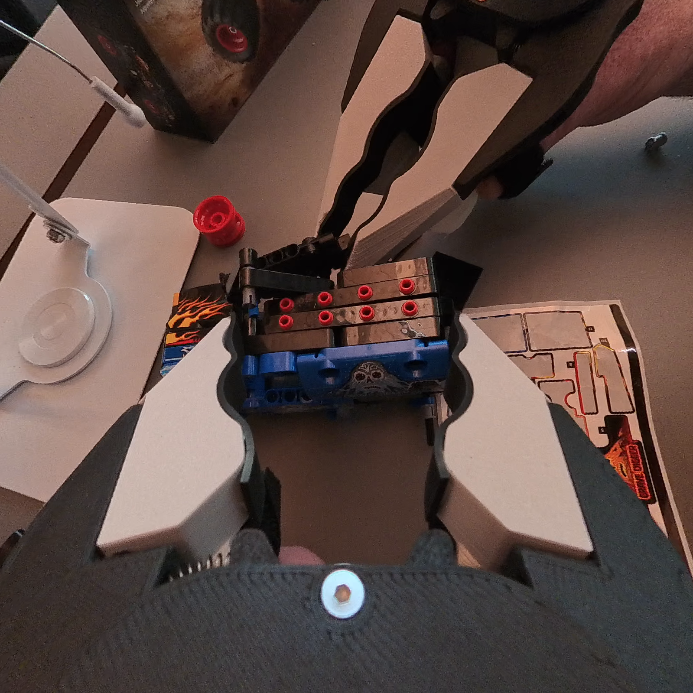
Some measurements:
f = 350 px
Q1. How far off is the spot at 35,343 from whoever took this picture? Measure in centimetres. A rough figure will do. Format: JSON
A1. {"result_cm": 25}

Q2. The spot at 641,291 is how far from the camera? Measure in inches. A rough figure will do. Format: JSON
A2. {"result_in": 8}

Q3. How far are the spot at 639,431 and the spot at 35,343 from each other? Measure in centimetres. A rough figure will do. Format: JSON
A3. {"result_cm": 39}

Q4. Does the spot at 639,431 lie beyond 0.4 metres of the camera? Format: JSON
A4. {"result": false}

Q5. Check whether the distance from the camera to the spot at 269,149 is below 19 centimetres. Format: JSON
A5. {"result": false}

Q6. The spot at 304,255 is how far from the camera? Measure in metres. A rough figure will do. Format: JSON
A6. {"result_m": 0.16}

